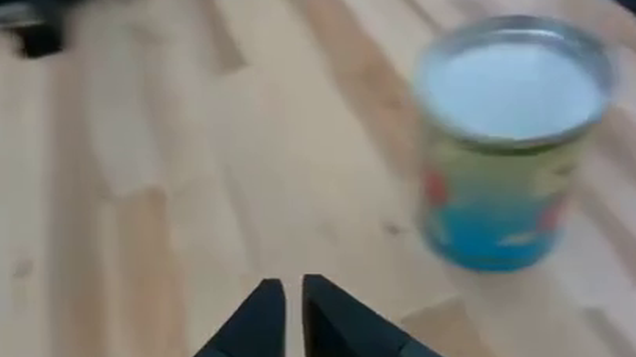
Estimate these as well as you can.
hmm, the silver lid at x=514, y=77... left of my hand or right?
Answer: right
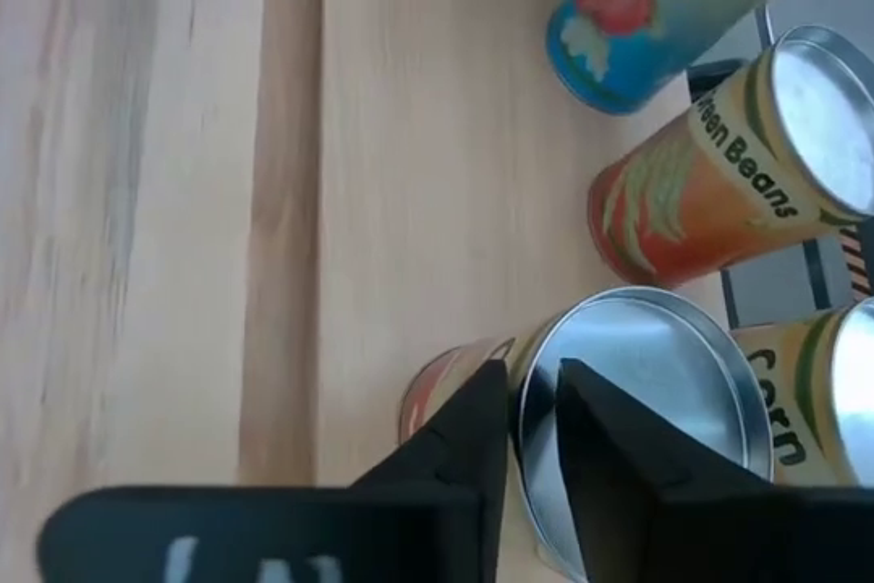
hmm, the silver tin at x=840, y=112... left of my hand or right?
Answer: right
